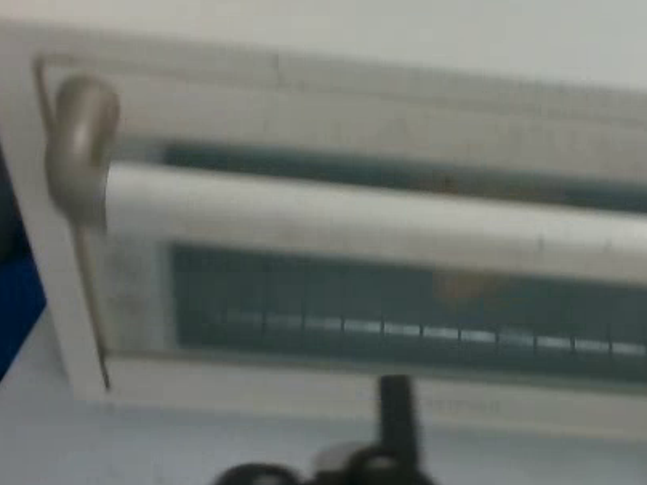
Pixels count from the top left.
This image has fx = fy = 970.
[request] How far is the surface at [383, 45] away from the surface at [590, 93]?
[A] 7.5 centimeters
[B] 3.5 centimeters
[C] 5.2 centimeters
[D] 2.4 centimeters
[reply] [A] 7.5 centimeters
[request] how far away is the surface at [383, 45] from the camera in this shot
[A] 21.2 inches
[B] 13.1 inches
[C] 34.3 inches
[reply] [B] 13.1 inches
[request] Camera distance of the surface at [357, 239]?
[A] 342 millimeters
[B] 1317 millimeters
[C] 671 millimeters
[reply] [A] 342 millimeters
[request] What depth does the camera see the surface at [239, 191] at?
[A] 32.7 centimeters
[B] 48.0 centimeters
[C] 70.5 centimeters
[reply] [A] 32.7 centimeters
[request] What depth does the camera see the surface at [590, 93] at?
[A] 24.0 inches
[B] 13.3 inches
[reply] [B] 13.3 inches
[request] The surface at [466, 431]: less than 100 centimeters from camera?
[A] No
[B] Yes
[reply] [B] Yes
